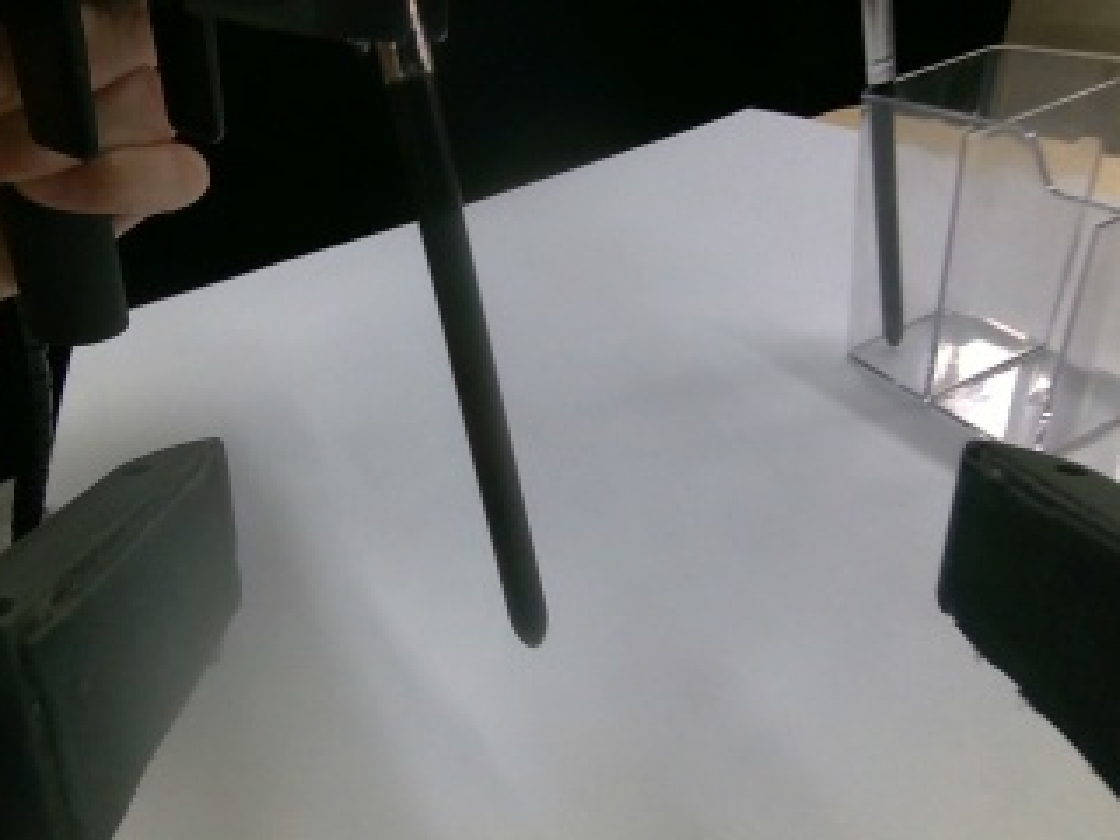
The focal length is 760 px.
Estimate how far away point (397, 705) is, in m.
0.207
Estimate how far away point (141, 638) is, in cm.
7.0
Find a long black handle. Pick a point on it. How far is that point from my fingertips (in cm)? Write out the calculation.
Where the fingertips would meet: at (580, 462), depth ≈ 11.2 cm
Long black handle: at (411, 89), depth ≈ 10.7 cm
Forward = object depth − fingertip depth = 10.7 − 11.2 = -0.5 cm
Right of the fingertips ≈ -2.4 cm
Down from the fingertips ≈ -5.3 cm
Straight-line distance = √(forward² + right² + down²) = √((-0.5)² + (-2.4)² + (-5.3)²) = 5.8 cm
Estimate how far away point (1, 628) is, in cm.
5.4
